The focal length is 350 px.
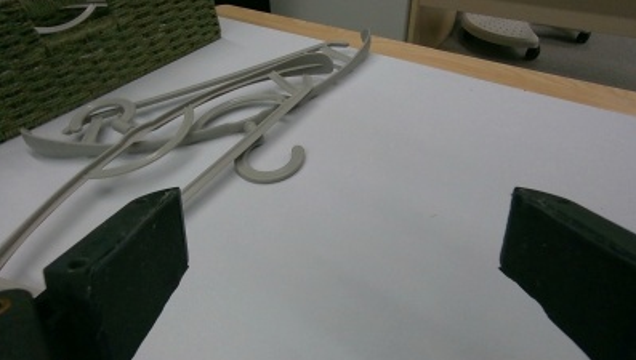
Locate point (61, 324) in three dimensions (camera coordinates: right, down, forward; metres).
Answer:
(-0.043, 0.024, 0.057)

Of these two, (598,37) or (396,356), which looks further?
(598,37)

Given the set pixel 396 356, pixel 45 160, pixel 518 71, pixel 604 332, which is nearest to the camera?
pixel 604 332

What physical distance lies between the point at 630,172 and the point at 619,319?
0.301m

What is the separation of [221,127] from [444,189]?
217mm

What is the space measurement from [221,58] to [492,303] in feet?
1.424

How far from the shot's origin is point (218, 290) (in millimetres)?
229

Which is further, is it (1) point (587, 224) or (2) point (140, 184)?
(2) point (140, 184)

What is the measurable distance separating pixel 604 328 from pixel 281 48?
19.08 inches

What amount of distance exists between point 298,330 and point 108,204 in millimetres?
198

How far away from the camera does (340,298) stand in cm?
22.1

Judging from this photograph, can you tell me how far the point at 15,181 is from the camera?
1.037 ft

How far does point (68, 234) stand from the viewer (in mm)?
268

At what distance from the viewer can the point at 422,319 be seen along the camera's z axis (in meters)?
0.209

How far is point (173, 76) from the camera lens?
0.449 meters

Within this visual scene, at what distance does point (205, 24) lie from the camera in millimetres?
499

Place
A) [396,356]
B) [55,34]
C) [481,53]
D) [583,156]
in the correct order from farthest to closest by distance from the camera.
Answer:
[481,53] > [55,34] > [583,156] > [396,356]

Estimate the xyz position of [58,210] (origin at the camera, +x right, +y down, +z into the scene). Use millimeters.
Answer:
(-219, 26, 288)

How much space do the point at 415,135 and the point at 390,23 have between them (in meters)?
1.304

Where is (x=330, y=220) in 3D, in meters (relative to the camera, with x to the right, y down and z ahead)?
(0.010, 0.031, 0.266)

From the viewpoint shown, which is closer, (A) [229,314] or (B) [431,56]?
(A) [229,314]

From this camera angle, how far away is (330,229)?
0.853ft

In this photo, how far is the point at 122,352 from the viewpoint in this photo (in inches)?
2.57
